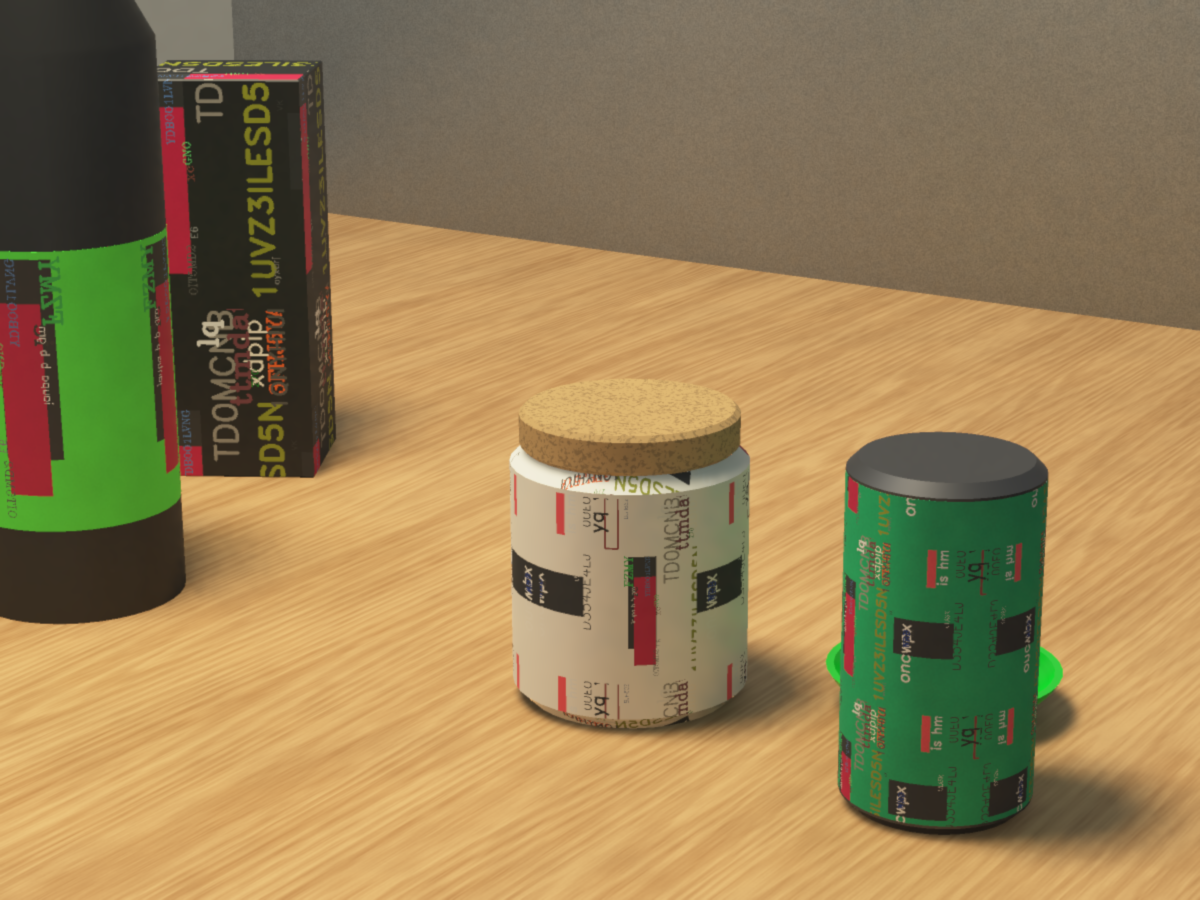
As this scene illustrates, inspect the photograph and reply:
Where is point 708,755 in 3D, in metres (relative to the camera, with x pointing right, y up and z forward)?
(0.039, -0.109, 0.879)

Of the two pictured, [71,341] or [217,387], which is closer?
[71,341]

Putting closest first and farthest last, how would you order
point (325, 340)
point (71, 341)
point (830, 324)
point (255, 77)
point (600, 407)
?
1. point (600, 407)
2. point (71, 341)
3. point (255, 77)
4. point (325, 340)
5. point (830, 324)

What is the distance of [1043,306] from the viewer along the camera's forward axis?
5.000 feet

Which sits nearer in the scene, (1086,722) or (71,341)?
(1086,722)

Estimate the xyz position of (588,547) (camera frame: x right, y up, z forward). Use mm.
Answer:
(-4, -35, 879)

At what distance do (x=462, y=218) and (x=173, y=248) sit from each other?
0.604m

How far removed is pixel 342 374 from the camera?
1384mm

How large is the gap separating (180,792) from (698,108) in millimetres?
875

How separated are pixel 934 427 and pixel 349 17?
677 millimetres

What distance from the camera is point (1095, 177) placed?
1484 mm

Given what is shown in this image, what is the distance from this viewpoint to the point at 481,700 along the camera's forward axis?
3.046 ft

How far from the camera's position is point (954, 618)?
0.790m

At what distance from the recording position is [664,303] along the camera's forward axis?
1.545 meters

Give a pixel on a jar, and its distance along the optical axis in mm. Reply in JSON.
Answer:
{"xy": [630, 552], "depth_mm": 876}

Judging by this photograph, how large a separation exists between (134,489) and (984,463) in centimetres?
37.5

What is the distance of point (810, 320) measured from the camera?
1.501 metres

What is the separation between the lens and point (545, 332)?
147.5 centimetres
